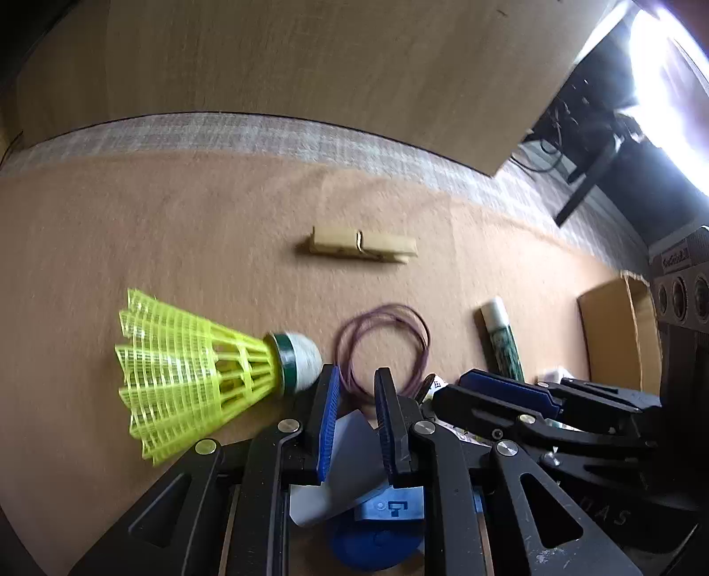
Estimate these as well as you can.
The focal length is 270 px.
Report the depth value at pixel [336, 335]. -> 5.3 inches
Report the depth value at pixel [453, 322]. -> 6.2 inches
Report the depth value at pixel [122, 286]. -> 4.2 inches
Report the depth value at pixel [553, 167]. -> 12.4 inches
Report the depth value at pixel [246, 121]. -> 6.5 inches
